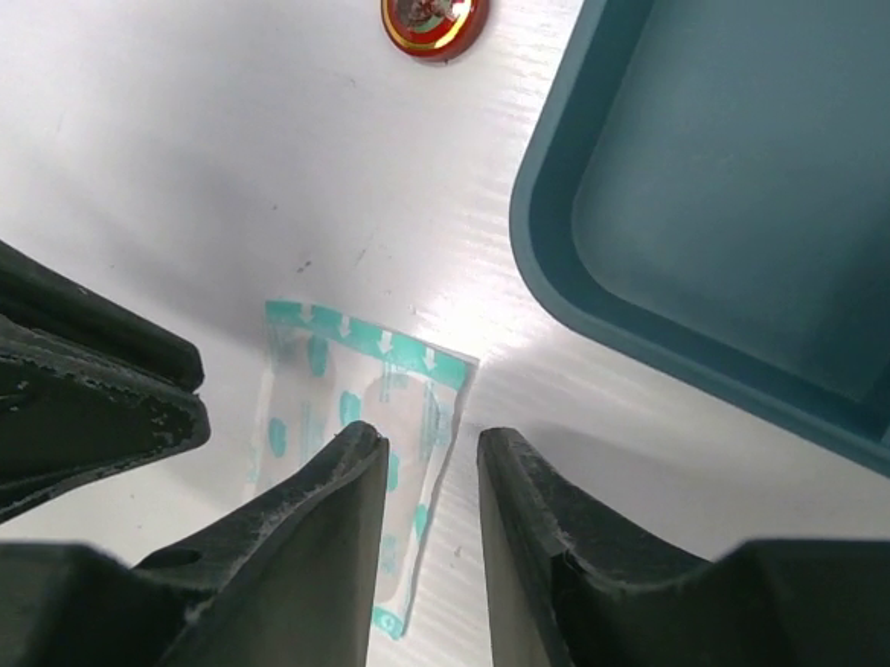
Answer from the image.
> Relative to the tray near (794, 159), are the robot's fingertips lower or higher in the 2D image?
Lower.
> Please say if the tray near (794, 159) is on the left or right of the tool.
Right.
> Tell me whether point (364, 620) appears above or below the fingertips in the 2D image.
Below.
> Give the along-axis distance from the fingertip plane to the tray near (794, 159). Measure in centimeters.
Approx. 3.3 centimeters.
